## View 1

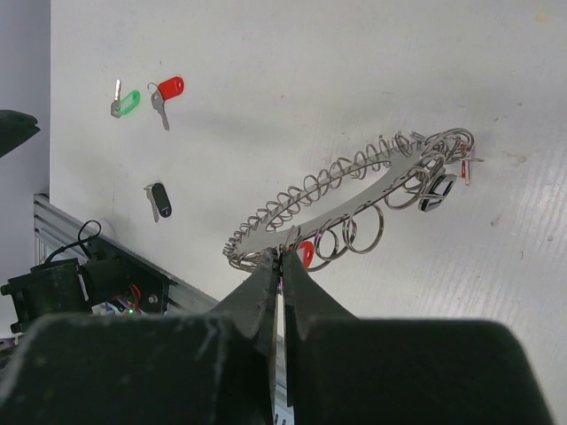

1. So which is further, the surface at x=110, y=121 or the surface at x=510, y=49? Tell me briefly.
The surface at x=110, y=121 is further.
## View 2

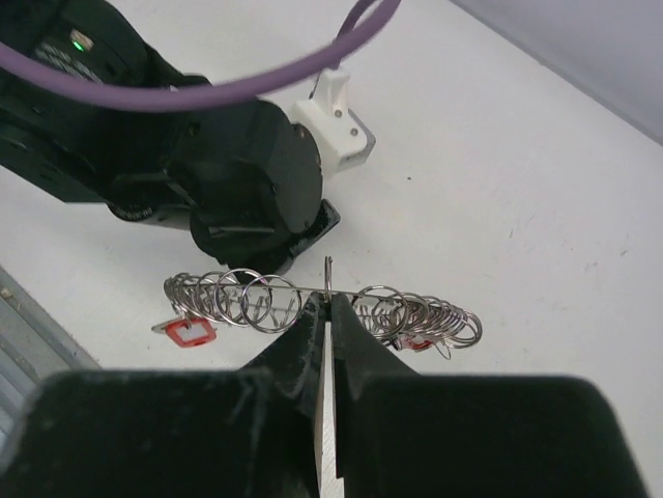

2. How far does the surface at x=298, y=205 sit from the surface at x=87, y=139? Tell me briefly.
Best guess: 0.102 m.
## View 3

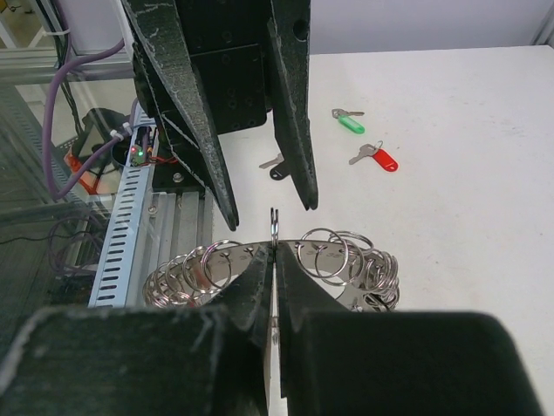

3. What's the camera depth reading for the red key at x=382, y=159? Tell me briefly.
That's 0.485 m.
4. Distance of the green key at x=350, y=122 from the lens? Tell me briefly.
About 0.535 m from the camera.
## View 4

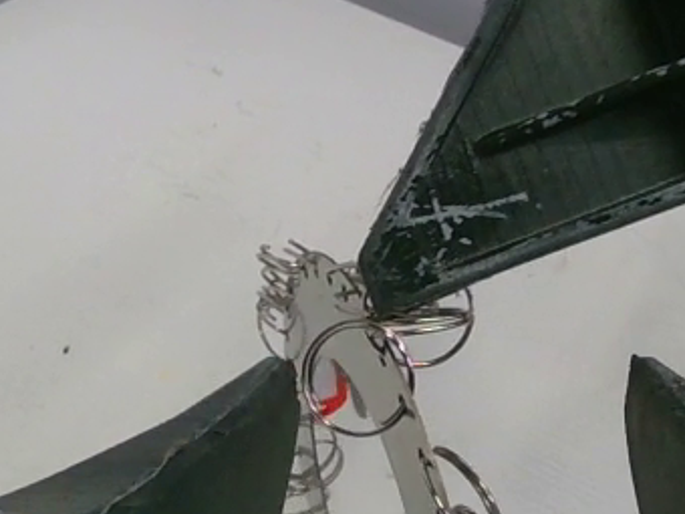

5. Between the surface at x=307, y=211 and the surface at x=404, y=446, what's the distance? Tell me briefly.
That's roughly 0.417 m.
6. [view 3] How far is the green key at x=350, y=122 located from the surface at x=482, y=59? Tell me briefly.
It comes to 0.368 m.
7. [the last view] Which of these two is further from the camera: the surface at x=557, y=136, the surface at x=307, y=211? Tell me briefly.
The surface at x=307, y=211 is the farther one.
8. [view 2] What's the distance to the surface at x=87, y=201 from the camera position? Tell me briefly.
0.205 m or so.
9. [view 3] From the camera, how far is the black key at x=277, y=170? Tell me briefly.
Estimated at 0.468 m.
